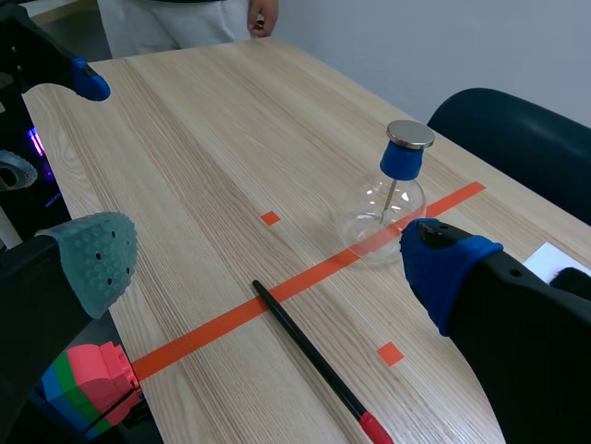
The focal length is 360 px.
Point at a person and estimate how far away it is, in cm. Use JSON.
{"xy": [176, 18], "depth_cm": 87.5}
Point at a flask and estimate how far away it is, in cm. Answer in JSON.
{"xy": [387, 200], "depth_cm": 38.0}
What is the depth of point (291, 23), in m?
1.002
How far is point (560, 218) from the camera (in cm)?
52.4
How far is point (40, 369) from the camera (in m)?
0.079
